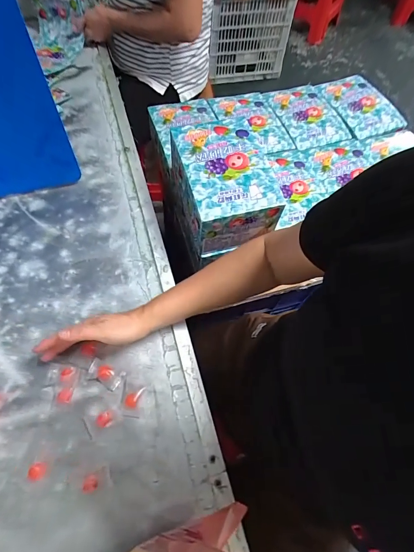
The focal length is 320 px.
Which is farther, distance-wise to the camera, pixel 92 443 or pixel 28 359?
pixel 28 359

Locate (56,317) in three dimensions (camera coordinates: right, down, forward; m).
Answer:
(-0.259, 0.072, 0.550)

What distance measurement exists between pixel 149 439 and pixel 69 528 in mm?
142

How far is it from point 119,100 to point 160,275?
0.519 metres

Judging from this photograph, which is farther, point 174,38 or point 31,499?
point 174,38

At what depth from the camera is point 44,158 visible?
0.614m

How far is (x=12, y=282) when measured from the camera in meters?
0.571

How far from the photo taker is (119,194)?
0.680m

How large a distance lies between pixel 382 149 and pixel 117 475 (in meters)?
0.854

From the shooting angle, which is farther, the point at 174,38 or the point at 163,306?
the point at 174,38

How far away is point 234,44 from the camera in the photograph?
6.415 feet

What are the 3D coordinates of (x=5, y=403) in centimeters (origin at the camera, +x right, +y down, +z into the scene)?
(-30.0, 19.1, 47.7)

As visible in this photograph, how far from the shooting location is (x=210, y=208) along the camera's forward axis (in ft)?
1.679

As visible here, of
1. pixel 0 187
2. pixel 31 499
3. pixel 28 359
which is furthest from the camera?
pixel 0 187

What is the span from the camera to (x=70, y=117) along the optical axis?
0.781 meters

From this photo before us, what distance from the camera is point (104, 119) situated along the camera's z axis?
0.783 m

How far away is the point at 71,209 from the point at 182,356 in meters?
0.379

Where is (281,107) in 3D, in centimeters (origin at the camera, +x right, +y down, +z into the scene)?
(19.2, -43.4, 81.9)

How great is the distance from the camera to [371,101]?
32.79 inches

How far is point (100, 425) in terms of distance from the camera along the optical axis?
0.469 meters

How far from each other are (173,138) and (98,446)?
20.46 inches

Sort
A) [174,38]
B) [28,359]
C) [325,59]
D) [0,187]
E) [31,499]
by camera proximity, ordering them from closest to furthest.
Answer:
[31,499] → [28,359] → [0,187] → [174,38] → [325,59]

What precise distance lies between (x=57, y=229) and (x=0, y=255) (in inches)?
4.36
